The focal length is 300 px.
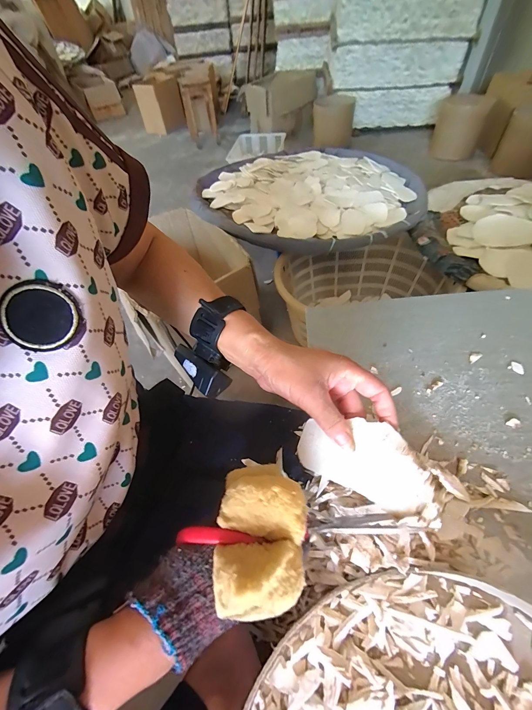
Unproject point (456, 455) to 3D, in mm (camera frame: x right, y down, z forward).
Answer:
(211, 112, 329)

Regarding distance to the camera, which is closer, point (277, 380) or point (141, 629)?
point (141, 629)

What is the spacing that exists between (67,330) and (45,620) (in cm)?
19.3

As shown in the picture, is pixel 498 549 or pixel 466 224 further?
pixel 466 224

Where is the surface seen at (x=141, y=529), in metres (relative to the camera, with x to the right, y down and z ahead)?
(-0.114, 0.159, 0.270)

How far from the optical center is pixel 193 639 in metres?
0.183

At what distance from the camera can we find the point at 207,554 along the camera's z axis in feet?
0.639

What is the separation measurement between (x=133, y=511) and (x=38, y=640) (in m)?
0.104

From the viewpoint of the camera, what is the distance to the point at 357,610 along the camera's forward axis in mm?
245

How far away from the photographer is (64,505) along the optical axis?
0.163 m

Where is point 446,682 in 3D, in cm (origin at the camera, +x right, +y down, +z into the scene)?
(13.7, 24.8, 22.4)

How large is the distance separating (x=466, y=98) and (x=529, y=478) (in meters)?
2.745

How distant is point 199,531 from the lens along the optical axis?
20.1cm

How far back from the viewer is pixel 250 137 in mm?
2398

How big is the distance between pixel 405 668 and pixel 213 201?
1.312m

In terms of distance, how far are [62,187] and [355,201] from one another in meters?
1.134

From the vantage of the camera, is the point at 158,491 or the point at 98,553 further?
the point at 158,491

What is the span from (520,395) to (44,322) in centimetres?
47.7

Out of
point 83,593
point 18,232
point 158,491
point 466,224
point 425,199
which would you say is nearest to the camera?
point 18,232

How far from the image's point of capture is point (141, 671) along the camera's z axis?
170mm

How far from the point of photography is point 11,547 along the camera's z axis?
0.142 metres

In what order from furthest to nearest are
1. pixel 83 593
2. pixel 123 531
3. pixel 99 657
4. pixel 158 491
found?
pixel 158 491
pixel 123 531
pixel 83 593
pixel 99 657

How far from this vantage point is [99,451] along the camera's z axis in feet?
0.599
